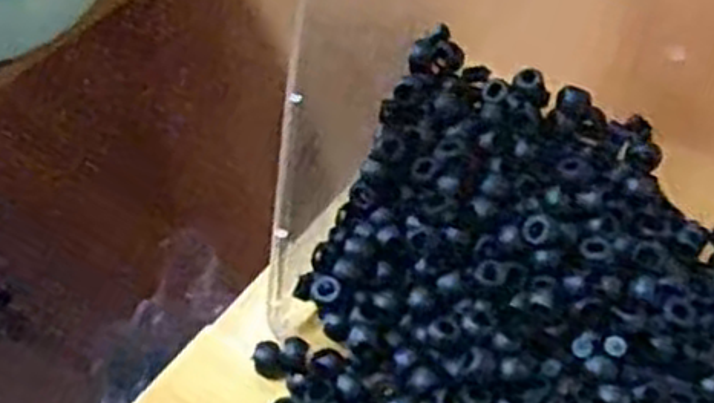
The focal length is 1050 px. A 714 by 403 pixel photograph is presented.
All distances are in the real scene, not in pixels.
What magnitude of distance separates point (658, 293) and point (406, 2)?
305 millimetres

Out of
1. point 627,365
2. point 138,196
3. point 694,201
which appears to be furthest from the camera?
point 138,196

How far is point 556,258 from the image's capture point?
560mm

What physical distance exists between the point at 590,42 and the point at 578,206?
0.170 meters

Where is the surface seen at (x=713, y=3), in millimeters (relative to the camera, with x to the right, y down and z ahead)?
(203, -116, 647)

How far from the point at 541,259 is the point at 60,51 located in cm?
43.3

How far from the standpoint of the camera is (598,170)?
581 mm

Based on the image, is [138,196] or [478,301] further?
[138,196]

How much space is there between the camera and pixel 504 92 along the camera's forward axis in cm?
59.0

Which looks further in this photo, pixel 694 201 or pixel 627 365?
pixel 694 201

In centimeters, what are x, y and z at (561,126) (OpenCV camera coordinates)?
(10.7, -4.1, 58.6)

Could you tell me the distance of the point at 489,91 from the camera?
59.1 centimetres

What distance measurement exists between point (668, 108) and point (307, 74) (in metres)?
0.252

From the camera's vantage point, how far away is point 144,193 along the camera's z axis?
96.7 cm

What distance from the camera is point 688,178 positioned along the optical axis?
674 mm

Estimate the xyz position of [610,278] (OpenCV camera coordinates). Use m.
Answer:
(0.123, 0.037, 0.557)

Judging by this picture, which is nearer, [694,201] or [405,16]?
[694,201]

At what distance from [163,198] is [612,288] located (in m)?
0.526

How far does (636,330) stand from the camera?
551mm

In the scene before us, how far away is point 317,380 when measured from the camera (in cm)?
53.8

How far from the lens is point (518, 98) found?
0.588 m

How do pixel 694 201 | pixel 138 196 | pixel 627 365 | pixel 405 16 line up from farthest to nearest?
pixel 138 196
pixel 405 16
pixel 694 201
pixel 627 365

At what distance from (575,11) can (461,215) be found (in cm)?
20.5
